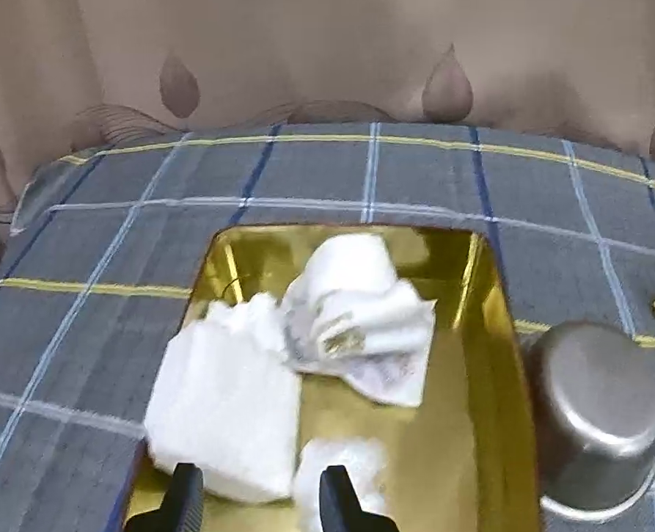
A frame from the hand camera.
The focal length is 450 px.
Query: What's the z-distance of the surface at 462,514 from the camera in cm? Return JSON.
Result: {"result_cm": 19.3}
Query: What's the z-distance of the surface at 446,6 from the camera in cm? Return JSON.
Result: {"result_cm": 37.0}
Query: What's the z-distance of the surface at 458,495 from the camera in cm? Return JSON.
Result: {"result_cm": 20.1}
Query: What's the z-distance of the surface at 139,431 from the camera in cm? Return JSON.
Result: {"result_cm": 23.0}
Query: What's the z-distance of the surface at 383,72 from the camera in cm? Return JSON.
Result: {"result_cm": 43.1}
